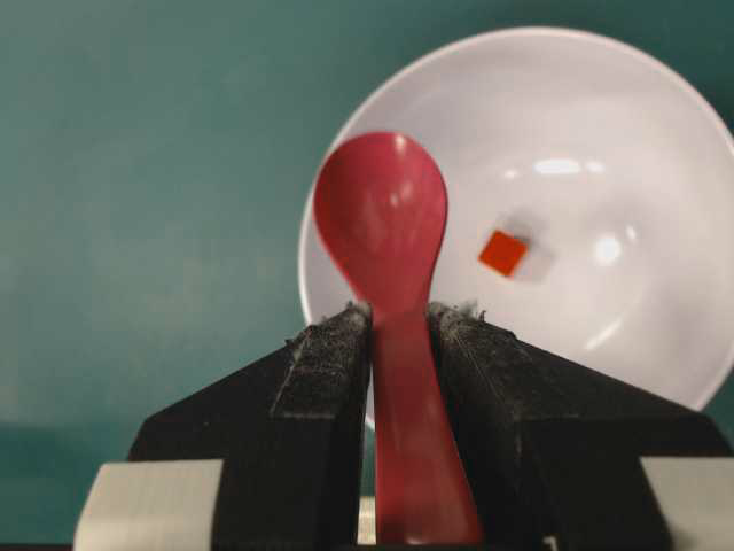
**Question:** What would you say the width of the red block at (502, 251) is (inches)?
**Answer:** Around 0.6 inches, I'd say.

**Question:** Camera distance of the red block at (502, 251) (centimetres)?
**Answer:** Maybe 27.3 centimetres.

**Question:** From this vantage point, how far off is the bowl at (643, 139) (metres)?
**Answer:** 0.256 metres.

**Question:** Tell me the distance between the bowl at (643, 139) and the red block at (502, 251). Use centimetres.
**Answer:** About 6.1 centimetres, straight-line.

